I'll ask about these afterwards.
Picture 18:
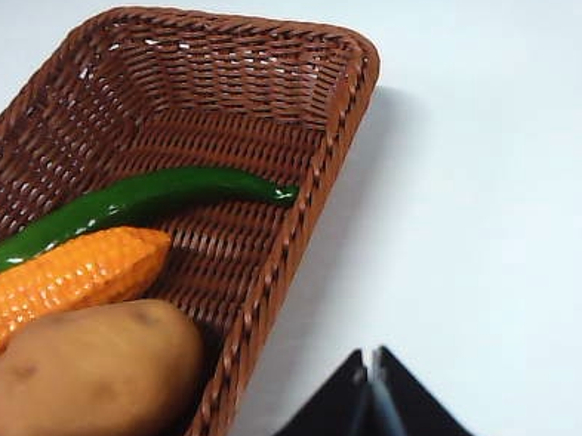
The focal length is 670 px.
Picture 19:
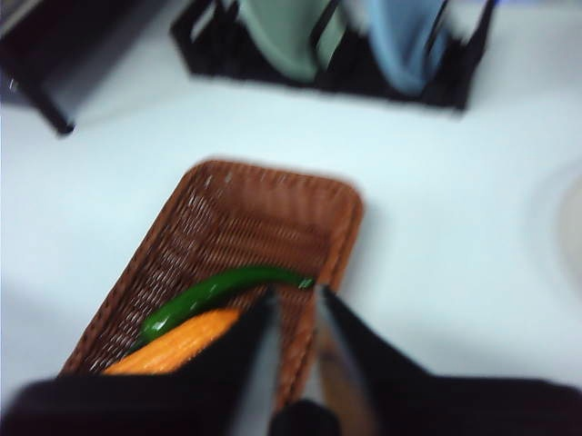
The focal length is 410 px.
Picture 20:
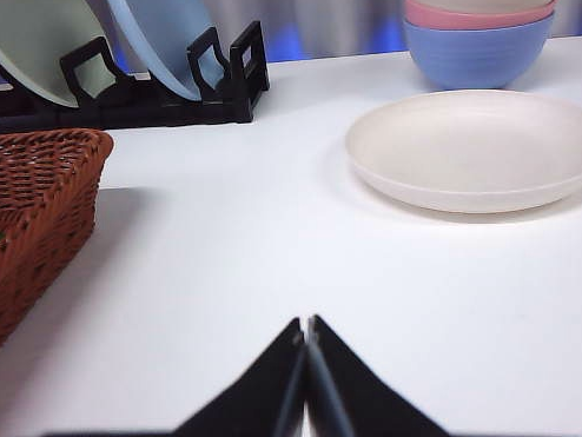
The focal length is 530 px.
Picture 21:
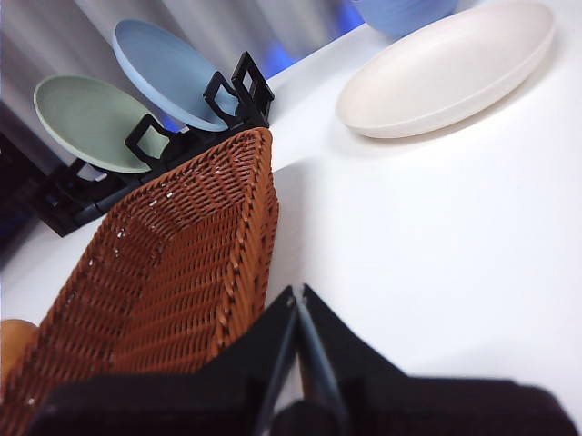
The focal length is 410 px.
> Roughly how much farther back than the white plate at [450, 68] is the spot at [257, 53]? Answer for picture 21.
around 32.8 cm
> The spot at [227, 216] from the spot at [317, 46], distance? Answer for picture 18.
around 11.2 cm
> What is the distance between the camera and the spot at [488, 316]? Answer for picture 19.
around 36.2 cm
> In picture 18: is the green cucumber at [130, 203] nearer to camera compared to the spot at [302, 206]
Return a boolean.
false
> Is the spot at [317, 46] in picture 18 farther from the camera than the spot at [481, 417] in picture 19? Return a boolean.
true
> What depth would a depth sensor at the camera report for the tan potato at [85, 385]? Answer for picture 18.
around 27.3 cm
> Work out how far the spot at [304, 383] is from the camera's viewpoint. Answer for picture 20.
around 11.1 cm
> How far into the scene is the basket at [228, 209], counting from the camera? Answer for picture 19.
around 45.8 cm
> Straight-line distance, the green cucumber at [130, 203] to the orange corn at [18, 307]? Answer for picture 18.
around 8.1 cm
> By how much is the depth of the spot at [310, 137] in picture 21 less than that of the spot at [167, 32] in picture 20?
12.6 cm
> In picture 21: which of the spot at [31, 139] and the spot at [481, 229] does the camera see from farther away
the spot at [31, 139]
